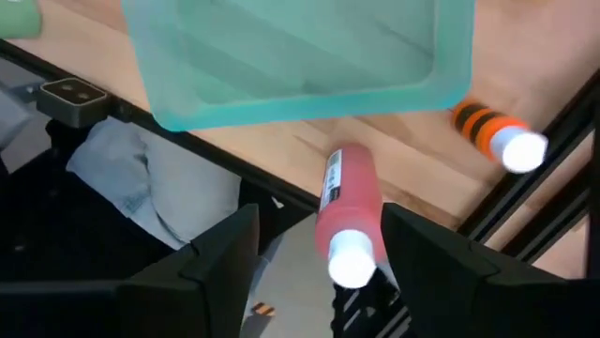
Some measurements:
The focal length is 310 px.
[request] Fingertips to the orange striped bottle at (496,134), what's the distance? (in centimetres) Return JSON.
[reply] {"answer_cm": 17.1}
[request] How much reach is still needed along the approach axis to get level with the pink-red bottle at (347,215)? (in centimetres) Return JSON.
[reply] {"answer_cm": 7.8}
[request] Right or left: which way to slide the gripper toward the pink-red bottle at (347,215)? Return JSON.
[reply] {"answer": "right"}
